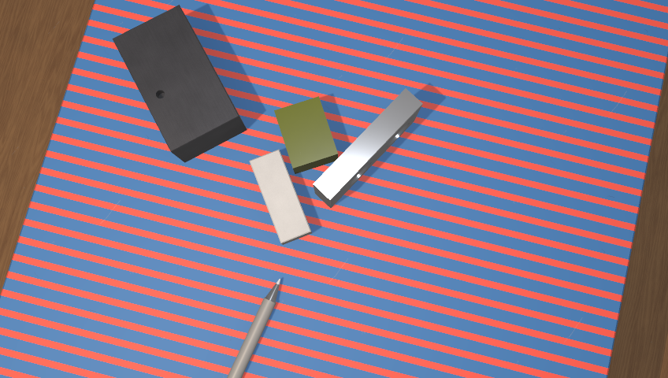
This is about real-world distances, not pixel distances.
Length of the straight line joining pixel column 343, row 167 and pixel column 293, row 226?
76 millimeters.
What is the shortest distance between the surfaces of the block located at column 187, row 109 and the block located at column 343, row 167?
91 millimeters.
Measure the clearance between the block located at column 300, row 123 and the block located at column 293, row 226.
5 millimeters.
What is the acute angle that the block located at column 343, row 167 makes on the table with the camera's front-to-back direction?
44°.
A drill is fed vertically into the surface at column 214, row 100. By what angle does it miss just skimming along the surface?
90°.
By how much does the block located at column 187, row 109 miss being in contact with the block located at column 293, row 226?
33 millimeters.
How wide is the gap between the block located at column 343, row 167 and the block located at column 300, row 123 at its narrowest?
6 millimeters.
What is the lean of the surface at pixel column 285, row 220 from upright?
90°.
